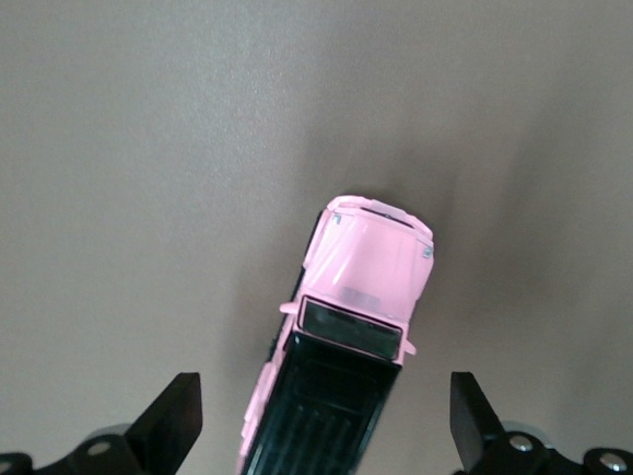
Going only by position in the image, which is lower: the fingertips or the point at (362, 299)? the fingertips
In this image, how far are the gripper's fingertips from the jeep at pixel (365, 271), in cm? approx. 4.5 cm
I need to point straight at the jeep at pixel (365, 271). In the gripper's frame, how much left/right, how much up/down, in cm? right 1.5 cm / up 4.2 cm
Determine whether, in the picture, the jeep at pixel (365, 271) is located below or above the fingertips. above
